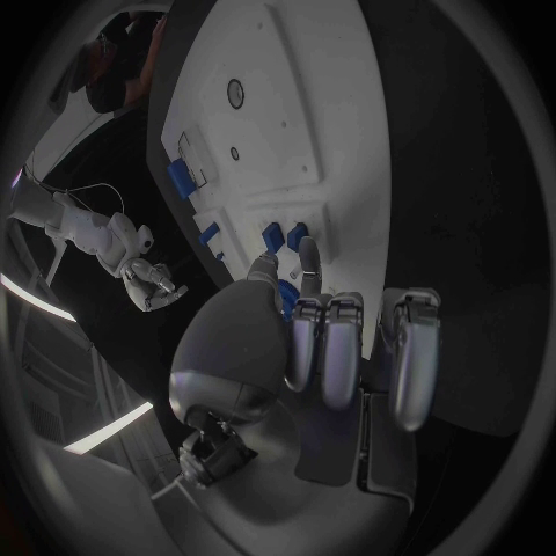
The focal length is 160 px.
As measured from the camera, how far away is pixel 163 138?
233 mm

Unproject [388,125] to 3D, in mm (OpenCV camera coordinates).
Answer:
(62, -71, 61)

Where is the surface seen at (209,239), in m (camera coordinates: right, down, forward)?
(-0.127, -0.057, 0.261)

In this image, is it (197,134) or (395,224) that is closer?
(395,224)

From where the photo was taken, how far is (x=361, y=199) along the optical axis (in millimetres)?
101

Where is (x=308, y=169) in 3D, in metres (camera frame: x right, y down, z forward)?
(0.021, -0.065, 0.106)

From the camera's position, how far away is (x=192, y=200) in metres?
0.318

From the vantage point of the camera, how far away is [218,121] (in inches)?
4.91

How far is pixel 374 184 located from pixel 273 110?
0.083 metres

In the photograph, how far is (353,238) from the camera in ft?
0.411

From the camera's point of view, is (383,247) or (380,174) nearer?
(380,174)

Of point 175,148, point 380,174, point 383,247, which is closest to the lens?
point 380,174

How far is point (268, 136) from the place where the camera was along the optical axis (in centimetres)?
10.7

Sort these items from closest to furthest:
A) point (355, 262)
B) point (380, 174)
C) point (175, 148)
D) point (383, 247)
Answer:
point (380, 174)
point (383, 247)
point (355, 262)
point (175, 148)

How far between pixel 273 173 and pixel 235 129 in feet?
0.176

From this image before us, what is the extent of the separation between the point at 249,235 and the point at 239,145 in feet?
0.404

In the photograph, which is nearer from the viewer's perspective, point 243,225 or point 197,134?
point 197,134

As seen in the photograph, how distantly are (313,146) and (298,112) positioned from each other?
0.071ft

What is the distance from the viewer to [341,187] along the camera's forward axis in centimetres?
10.6

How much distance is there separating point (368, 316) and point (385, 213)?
106 millimetres

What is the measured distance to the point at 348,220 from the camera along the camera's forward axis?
0.119 m

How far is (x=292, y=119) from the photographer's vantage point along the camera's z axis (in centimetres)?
8.8
